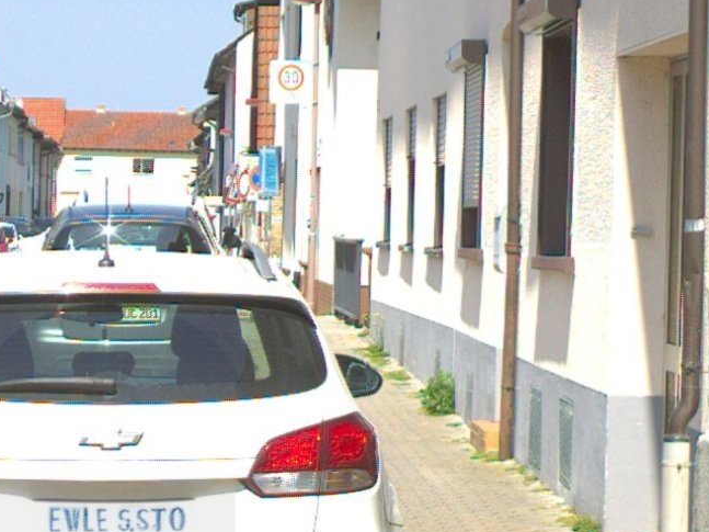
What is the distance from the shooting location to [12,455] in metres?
10.5

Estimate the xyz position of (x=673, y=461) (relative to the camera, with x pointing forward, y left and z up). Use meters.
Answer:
(19.08, -1.61, -0.98)

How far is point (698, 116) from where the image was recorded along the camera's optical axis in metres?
19.1

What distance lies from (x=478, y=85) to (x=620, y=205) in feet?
35.2

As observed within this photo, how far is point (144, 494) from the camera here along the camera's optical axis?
34.5 feet

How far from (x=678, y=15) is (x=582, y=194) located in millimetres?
4346

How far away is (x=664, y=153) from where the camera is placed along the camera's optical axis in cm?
1908

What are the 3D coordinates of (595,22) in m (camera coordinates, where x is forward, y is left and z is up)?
(20.58, -1.31, 1.32)

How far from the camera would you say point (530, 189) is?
25468 mm

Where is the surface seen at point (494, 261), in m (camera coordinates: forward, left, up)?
(28.43, -1.06, 0.04)

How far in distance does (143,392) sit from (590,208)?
468 inches

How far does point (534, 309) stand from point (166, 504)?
1497 centimetres

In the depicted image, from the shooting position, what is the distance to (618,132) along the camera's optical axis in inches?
797

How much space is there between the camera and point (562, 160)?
23174 mm

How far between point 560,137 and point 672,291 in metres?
4.38

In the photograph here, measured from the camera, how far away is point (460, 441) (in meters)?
25.9

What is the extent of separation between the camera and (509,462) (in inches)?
942

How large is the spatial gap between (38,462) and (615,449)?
962 centimetres
